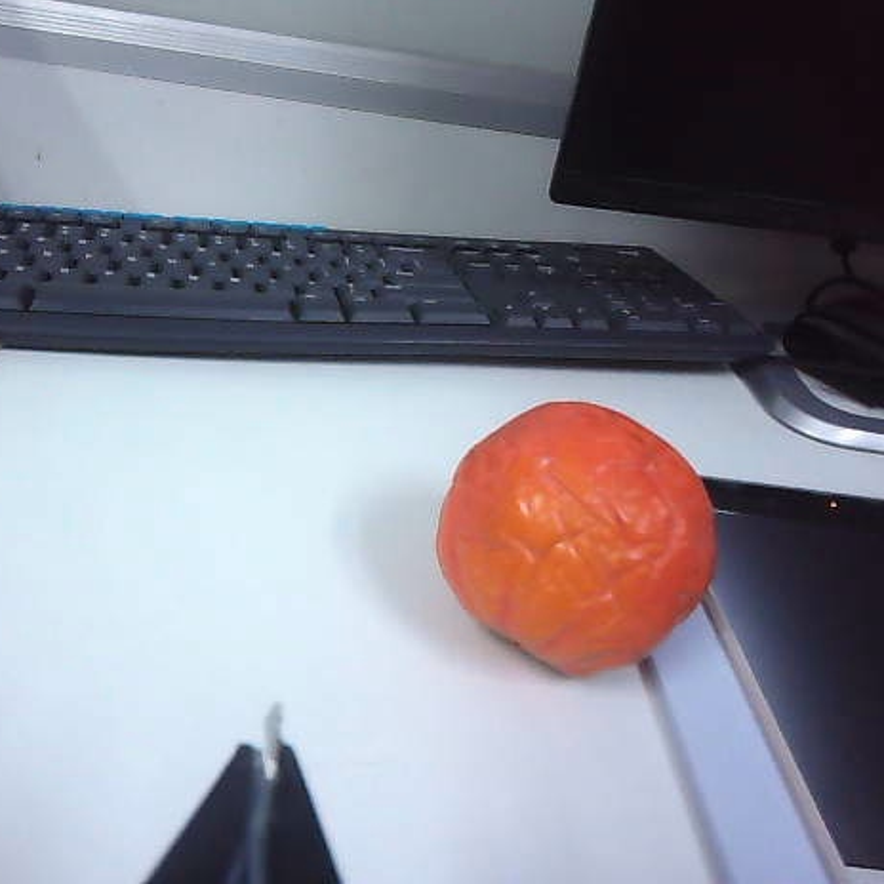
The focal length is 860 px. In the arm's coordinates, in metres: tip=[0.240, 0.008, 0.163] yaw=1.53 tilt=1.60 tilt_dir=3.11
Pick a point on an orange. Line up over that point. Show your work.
Orange: at (576, 522)
Where the gripper would land: below the image
Error right in the image ~ 0.069 m
Error up in the image ~ 0.117 m
Image right, in the arm's axes = (cos(yaw), sin(yaw)) = (cos(1.53), sin(1.53)) = (0.041, 0.999)
Image up, in the arm's axes = (-sin(yaw), cos(yaw)) = (-0.999, 0.041)
Move = error right * image right + error up * image up = 0.069 * (0.041, 0.999) + 0.117 * (-0.999, 0.041) = (-0.114, 0.074) m
New position = tip + move = (0.240, 0.008) + (-0.114, 0.074) = (0.126, 0.082) m
Distance to move = sqrt((-0.114)**2 + 0.074**2) = 0.136 m
Already lined up (within 0.02 m)? 0.136 >= 0.02, so no
